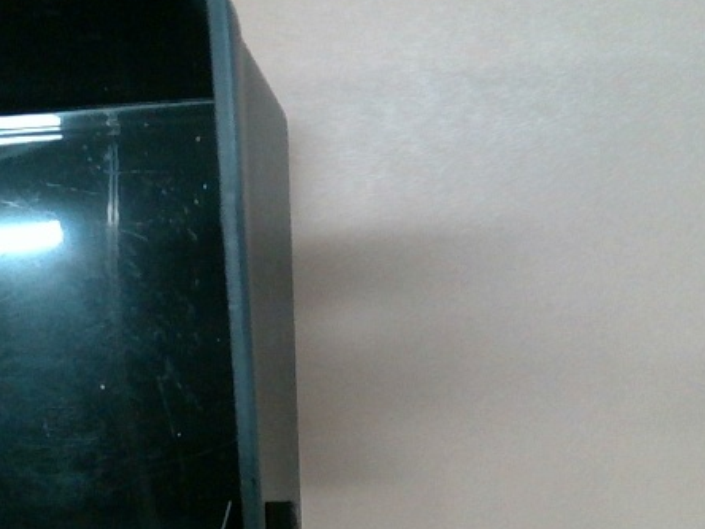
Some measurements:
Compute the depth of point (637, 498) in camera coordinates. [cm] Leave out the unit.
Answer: 29.3
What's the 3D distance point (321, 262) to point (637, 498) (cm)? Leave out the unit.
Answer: 18.7
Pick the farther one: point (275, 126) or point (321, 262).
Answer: point (321, 262)
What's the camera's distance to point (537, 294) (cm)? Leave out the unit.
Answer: 28.1
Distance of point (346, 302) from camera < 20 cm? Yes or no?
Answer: no
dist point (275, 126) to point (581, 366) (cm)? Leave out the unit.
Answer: 19.4
